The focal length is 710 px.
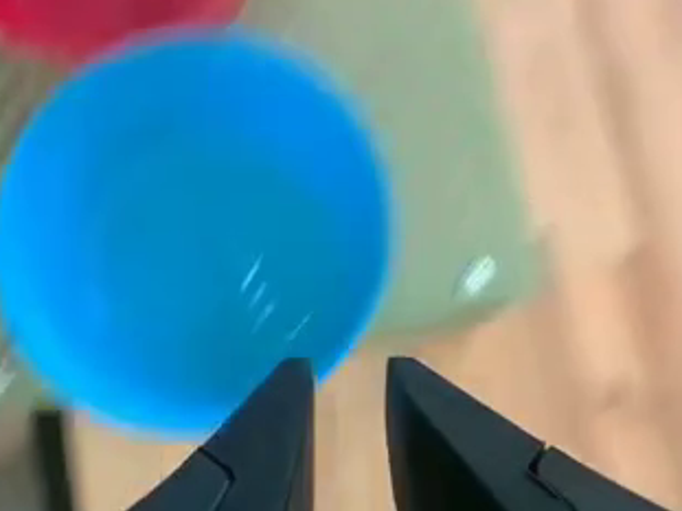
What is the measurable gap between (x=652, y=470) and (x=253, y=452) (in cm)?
34.7

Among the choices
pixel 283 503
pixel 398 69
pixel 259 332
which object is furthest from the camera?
pixel 398 69

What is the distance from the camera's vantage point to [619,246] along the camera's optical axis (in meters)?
0.39

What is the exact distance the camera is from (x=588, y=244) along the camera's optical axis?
0.39m

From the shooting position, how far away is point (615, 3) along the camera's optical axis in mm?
410

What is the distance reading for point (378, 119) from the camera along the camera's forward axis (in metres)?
0.26

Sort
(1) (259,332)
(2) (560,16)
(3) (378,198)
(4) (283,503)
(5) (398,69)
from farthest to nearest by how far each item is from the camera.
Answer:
(2) (560,16) → (5) (398,69) → (1) (259,332) → (3) (378,198) → (4) (283,503)

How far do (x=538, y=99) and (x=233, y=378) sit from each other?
0.850 feet

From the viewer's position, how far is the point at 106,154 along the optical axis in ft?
0.74

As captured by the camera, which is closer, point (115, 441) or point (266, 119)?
point (266, 119)

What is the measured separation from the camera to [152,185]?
235mm

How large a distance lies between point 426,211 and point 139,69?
0.351 ft

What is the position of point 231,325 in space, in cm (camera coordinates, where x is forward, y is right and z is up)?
(23.2, -3.6, -2.3)

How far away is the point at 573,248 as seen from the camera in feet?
1.27

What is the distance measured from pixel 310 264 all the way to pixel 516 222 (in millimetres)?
75

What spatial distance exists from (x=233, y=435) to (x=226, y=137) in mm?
164

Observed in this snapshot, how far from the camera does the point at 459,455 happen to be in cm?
7.6

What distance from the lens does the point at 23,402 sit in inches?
9.67

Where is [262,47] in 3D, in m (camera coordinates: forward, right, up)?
(0.208, -0.023, 0.060)

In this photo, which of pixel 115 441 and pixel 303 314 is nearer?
pixel 303 314

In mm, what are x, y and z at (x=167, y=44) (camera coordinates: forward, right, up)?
(209, -51, 62)

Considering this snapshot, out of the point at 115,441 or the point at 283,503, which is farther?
the point at 115,441

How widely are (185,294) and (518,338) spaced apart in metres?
0.21
